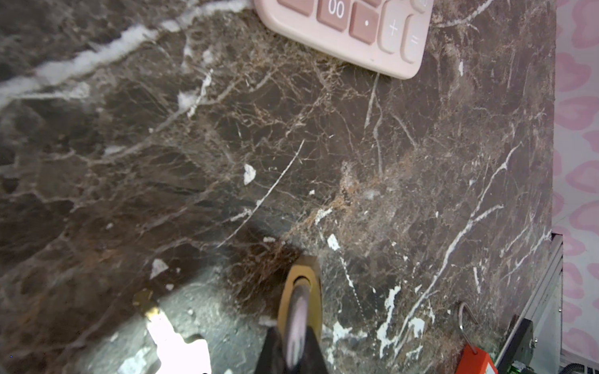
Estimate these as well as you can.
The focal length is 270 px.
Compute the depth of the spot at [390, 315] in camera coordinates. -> Estimated at 8.1 inches.
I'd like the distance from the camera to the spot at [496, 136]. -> Somewhere near 11.8 inches.
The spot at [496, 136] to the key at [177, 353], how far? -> Around 13.5 inches.
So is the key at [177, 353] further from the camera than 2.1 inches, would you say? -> Yep
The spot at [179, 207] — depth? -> The camera is 4.2 inches from the spot at [179, 207].
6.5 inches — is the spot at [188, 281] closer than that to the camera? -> Yep
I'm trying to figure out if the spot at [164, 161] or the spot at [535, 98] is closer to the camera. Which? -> The spot at [164, 161] is in front.
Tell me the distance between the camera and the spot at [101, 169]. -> About 3.6 inches from the camera.
